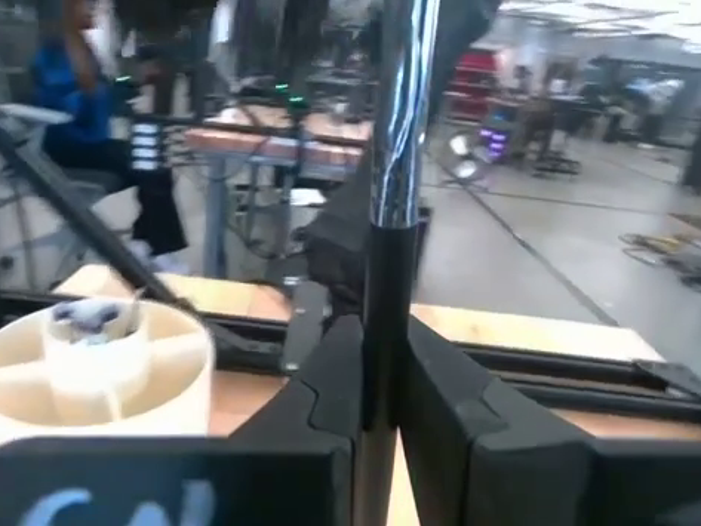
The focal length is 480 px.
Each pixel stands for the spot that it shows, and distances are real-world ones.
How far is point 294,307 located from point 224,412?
16.6 cm

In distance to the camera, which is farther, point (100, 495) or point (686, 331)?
point (686, 331)

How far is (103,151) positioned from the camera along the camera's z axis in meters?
2.059

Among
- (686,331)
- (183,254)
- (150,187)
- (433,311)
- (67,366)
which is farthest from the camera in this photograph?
(686,331)

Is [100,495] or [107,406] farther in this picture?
[107,406]

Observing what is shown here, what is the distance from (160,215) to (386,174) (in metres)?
2.249

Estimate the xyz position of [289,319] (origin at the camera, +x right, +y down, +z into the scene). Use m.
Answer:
(-0.067, 0.062, 0.528)

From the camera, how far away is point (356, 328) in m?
0.095

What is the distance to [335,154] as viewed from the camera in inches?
67.08

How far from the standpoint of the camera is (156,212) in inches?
84.01

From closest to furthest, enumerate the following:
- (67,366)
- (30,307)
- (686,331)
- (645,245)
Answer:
(67,366) → (30,307) → (686,331) → (645,245)

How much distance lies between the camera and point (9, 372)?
28.1cm

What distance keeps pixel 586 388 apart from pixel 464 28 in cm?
37.2

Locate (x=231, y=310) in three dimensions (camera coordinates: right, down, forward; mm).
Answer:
(-142, 56, 567)

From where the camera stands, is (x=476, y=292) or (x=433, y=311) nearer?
(x=433, y=311)

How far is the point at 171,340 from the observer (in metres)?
0.332

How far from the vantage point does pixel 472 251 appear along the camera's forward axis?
3375 mm

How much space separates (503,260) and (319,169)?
1969 mm

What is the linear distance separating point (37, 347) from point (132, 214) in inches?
80.24

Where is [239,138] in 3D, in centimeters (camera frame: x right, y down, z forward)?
(-39.9, -44.6, 170.2)

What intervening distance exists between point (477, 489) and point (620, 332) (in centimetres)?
70.4

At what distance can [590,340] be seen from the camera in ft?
2.084

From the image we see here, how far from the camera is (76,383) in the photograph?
0.899 feet
